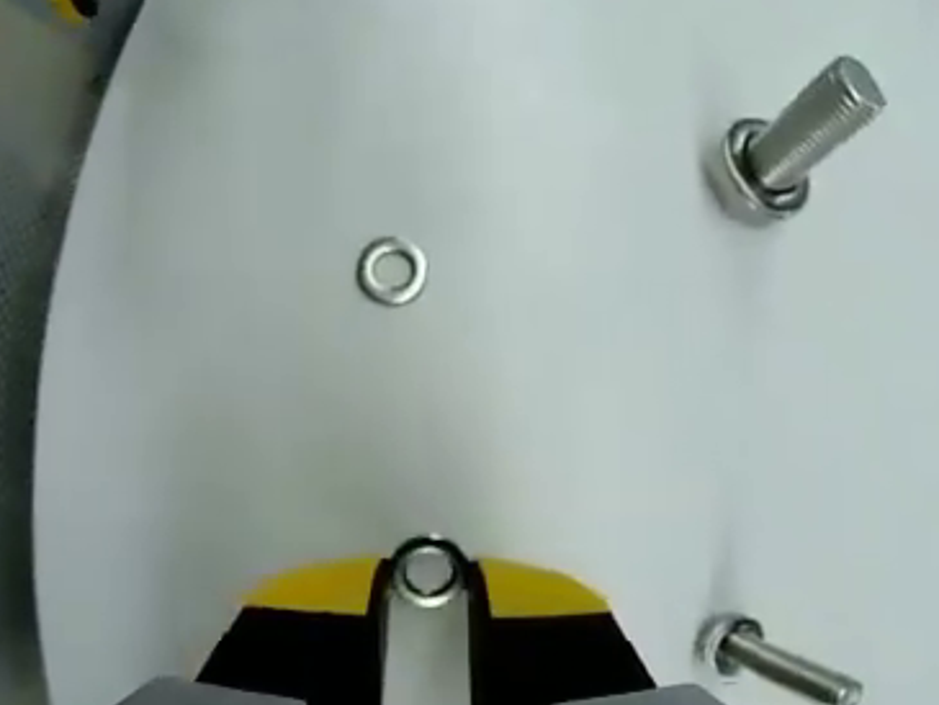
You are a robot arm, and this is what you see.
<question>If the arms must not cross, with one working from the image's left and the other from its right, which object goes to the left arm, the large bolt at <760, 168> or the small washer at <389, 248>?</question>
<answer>The small washer</answer>
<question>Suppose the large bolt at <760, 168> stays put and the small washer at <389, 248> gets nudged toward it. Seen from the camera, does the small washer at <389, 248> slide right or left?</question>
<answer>Right</answer>
